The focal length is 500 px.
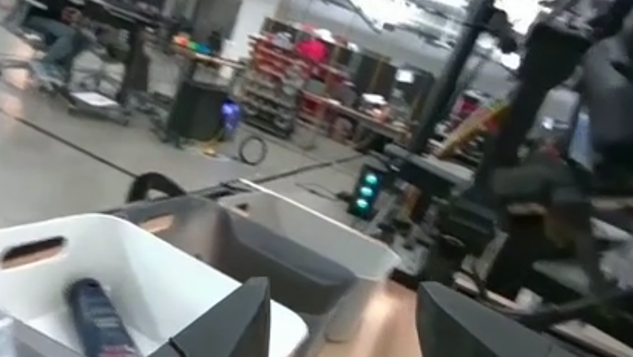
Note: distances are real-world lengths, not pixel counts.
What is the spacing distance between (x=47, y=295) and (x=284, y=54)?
13.814 feet

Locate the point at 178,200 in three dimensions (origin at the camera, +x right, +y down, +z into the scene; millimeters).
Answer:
(-138, 22, 494)

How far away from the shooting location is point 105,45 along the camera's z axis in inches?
155.33

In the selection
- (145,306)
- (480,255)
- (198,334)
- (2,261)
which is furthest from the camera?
(480,255)

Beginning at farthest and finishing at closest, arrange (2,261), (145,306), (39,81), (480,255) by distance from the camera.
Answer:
(39,81)
(480,255)
(145,306)
(2,261)

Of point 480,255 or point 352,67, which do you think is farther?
point 352,67

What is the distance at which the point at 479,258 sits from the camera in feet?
2.47

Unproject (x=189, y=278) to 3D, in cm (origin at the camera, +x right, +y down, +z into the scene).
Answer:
(-10.2, 8.0, 39.1)

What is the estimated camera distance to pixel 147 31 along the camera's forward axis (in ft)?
13.14

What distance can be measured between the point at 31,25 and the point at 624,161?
4.20m

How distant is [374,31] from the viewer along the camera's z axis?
4.29 m

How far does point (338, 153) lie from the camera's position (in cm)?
443.0

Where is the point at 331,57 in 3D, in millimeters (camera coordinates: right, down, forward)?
(118, -1018, 4340)

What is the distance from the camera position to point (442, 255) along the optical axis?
76.9cm

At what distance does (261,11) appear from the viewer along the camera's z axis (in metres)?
4.41

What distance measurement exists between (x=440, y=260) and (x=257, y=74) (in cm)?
389.1

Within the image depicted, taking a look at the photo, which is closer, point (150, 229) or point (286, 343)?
point (286, 343)

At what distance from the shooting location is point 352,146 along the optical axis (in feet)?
14.50

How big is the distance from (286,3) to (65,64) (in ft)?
6.09

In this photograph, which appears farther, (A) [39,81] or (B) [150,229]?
(A) [39,81]

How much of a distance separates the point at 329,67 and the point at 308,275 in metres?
3.98

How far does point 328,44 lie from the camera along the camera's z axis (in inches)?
170.86
